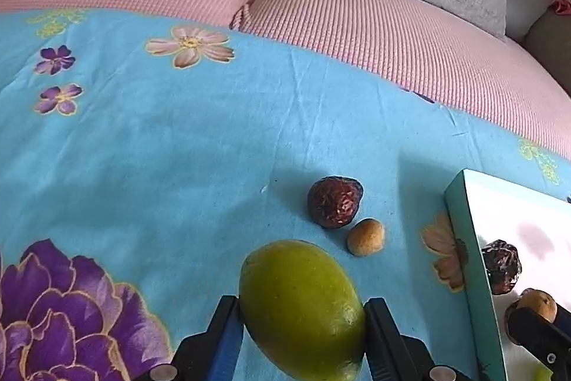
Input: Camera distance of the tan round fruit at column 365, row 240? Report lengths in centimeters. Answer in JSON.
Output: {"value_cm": 22.0}
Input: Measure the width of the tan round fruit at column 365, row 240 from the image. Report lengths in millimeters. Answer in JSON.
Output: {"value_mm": 24}
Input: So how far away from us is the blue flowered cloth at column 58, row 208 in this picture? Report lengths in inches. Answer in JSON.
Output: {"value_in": 7.2}
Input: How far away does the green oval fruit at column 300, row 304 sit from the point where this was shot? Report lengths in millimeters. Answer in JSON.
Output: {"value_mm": 100}
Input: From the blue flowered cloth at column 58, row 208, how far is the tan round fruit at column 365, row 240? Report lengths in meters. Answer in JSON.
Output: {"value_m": 0.191}
